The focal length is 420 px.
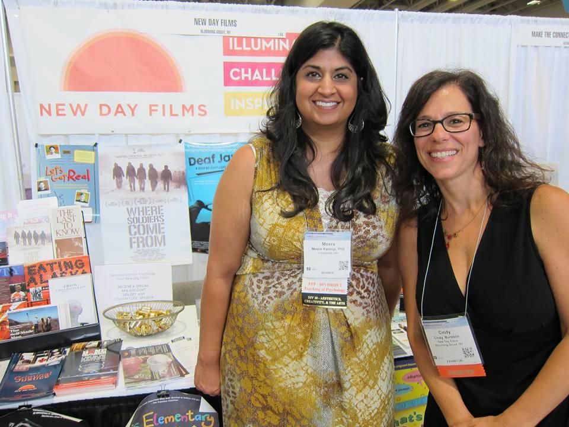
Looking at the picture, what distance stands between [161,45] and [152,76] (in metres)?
0.15

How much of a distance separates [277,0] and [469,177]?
8872mm

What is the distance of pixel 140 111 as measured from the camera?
81.4 inches

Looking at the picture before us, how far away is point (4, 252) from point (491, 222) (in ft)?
6.20

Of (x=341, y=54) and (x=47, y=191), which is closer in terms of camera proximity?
(x=341, y=54)

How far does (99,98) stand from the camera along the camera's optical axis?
2018 mm

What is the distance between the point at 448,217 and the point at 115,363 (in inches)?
52.9

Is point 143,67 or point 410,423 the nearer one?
point 410,423

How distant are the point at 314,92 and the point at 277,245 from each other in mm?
427

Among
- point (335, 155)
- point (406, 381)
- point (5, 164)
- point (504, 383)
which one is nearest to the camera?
point (504, 383)

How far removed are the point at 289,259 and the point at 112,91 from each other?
1422 mm

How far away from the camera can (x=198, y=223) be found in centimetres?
222

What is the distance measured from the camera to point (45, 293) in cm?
178

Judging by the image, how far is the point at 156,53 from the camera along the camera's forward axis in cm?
204

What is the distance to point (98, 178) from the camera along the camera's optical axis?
2.10 metres

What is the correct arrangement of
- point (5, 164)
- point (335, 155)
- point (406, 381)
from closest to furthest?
1. point (335, 155)
2. point (406, 381)
3. point (5, 164)

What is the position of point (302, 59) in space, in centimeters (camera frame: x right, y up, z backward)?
(5, 43, -116)

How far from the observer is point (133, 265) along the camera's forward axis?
6.80 feet

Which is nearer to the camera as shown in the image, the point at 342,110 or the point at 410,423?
the point at 342,110

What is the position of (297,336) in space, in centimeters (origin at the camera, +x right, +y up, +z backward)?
(4, -33, -112)

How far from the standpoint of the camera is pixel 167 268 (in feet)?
6.81

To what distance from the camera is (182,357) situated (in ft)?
5.59

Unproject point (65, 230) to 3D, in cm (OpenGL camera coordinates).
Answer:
(-97, -7, -186)
